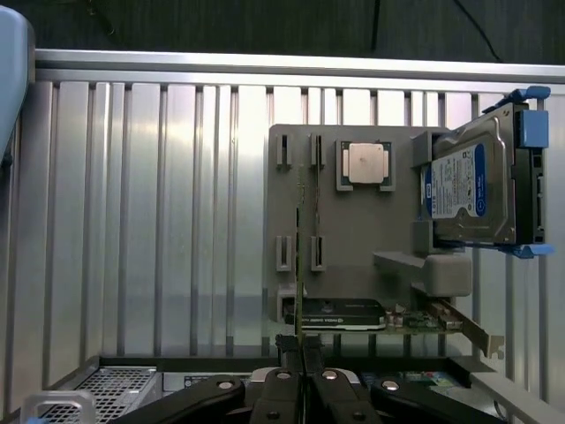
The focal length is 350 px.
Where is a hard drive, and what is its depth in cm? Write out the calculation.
Location: (481, 187)
Opposite edges: (480, 117), (482, 243)
Size in pixels = √((482 - 480)² + (243 - 117)²) = 126 px
Actual size ≈ 10.2 cm
Distance = focal length × actual size / size in pixels = 350 × 10.2 / 126 = 28.3 cm
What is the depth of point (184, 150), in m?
0.388
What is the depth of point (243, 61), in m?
0.394
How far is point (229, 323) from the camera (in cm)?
38.2
